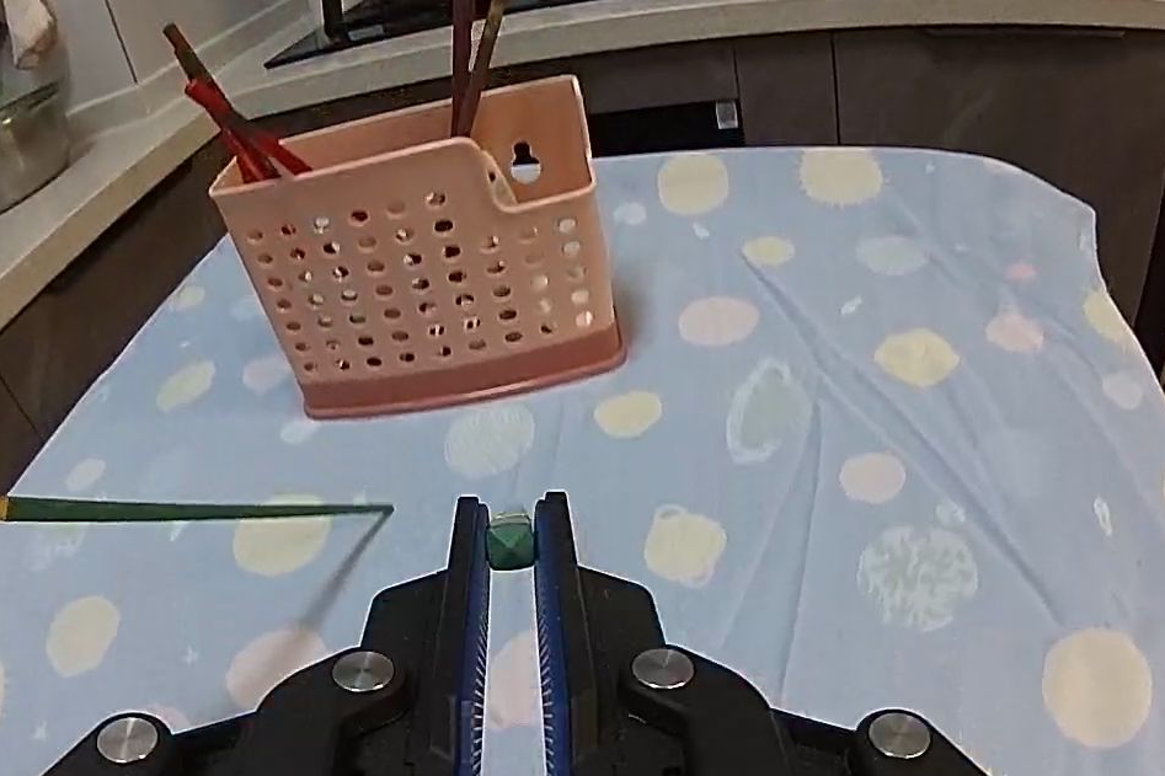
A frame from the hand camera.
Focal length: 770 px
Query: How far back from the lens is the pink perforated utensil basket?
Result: Roughly 14.5 inches
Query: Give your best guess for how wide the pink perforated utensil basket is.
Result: Roughly 7.0 inches
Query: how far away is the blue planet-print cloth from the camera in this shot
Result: Roughly 12.5 inches
